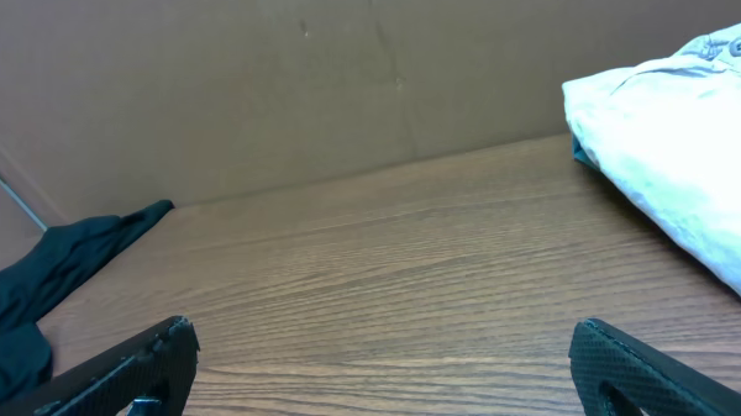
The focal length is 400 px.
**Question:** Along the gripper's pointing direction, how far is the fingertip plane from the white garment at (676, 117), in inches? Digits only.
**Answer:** 10.5

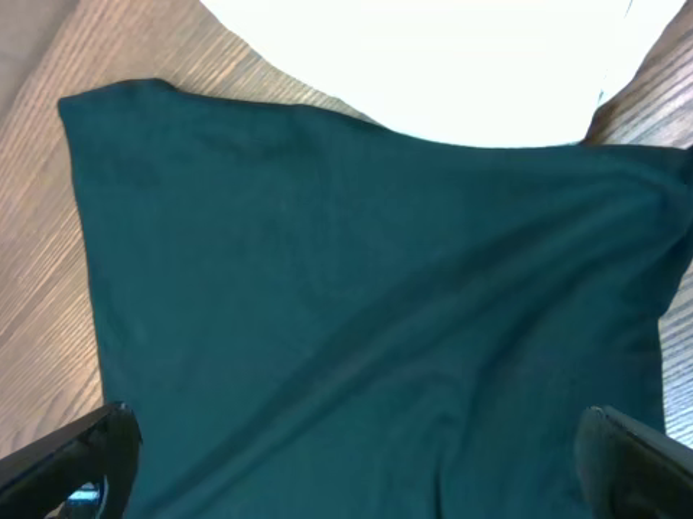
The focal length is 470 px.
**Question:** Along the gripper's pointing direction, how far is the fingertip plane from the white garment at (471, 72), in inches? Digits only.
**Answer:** 6.0

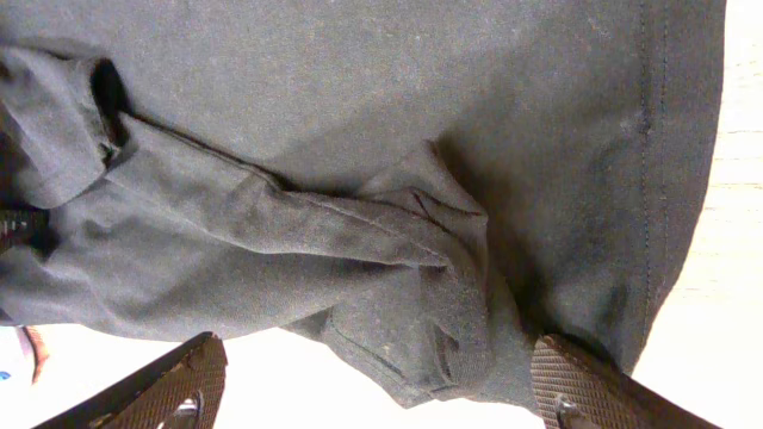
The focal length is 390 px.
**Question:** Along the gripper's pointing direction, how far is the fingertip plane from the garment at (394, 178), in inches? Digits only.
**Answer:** 3.4

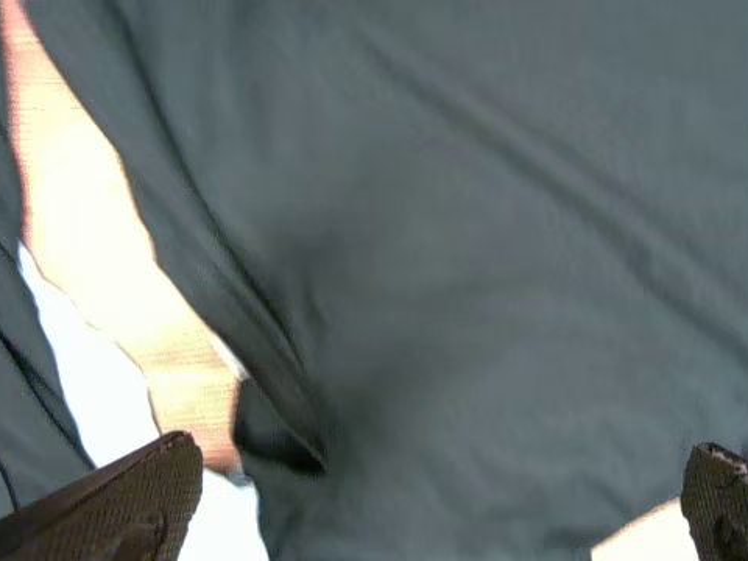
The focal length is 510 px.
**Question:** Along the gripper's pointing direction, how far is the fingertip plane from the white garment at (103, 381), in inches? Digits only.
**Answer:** 7.4

